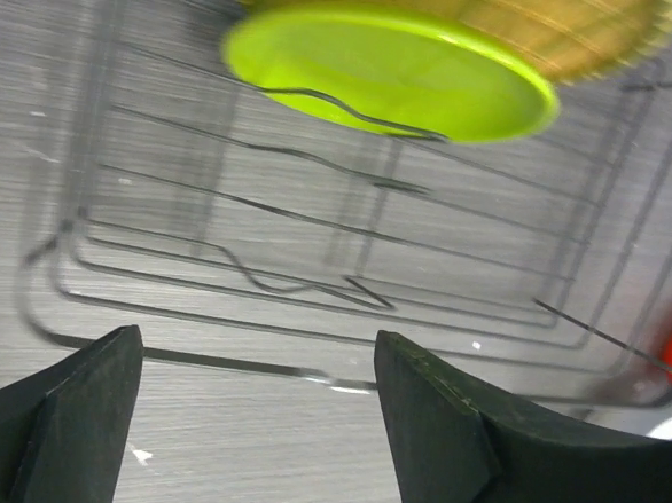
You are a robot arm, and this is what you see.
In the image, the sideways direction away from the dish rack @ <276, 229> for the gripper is left.
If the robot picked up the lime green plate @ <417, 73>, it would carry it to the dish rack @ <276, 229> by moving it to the left in the frame.
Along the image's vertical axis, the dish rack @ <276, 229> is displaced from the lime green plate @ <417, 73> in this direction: down.
